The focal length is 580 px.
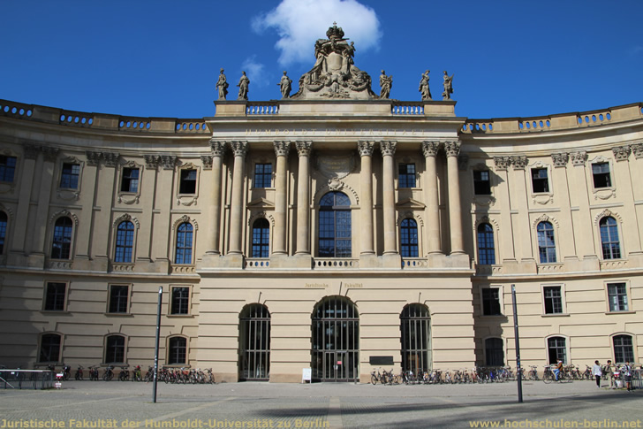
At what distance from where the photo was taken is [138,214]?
145ft

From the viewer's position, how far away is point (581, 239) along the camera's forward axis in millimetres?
42750

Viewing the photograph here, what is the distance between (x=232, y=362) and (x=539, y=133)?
2883 centimetres

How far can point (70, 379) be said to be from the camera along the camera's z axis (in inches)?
1575

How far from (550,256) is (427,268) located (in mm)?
10570

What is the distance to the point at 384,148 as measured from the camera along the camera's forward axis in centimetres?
4247

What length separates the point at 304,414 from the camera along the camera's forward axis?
21.0 meters

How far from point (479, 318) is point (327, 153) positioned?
16634mm

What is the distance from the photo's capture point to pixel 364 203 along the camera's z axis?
1640 inches

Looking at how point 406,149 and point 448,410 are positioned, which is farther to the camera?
point 406,149

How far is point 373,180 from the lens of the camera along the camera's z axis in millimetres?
42969

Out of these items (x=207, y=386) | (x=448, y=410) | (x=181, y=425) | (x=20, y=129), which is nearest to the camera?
(x=181, y=425)

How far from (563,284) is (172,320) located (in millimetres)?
28768

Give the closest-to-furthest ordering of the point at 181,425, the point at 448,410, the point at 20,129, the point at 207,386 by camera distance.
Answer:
the point at 181,425 → the point at 448,410 → the point at 207,386 → the point at 20,129

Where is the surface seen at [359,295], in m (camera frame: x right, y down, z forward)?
(2.60, 5.51, 39.06)

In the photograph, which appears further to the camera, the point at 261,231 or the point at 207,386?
the point at 261,231

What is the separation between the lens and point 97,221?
143 feet

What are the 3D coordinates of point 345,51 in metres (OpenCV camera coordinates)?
(1.91, -12.76, 45.25)

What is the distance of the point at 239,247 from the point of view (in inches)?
1614

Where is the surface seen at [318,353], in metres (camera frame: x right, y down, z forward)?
(-0.21, 9.35, 38.84)

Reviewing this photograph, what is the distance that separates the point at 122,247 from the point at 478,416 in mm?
31834

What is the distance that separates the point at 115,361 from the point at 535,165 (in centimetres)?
3487

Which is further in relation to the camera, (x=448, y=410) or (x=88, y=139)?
(x=88, y=139)
